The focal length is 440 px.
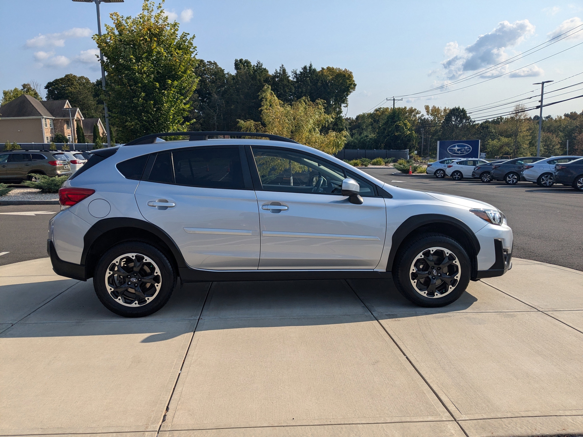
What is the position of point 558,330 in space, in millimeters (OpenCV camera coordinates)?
(2455, 1032, 4035)

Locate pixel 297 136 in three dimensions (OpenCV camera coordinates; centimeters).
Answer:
(30, -384, 2066)

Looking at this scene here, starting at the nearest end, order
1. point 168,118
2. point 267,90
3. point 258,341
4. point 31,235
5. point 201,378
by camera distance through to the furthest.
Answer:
point 201,378 → point 258,341 → point 31,235 → point 168,118 → point 267,90

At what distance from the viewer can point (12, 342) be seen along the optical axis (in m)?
3.87

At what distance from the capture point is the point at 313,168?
15.2ft

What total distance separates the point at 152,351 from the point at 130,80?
12.6 m

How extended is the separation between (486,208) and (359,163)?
44441mm

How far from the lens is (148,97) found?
47.0 feet

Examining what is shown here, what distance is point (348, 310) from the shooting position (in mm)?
4625

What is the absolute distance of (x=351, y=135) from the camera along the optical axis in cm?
7938

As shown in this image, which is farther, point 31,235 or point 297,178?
point 31,235

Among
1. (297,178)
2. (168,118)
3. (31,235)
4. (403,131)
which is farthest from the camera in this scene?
(403,131)

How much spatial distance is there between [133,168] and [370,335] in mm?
2849

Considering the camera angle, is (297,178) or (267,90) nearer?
(297,178)

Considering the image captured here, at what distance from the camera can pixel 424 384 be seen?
316cm

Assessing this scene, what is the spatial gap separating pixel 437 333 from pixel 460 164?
1112 inches

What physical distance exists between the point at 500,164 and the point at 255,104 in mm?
44380

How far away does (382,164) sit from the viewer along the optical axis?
52.2 meters

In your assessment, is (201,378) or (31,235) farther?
(31,235)

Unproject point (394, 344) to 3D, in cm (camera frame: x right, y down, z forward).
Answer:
(89, 109, 380)

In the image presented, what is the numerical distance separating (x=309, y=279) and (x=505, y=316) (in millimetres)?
2000

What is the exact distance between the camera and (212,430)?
2.67 metres

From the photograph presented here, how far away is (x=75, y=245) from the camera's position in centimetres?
432
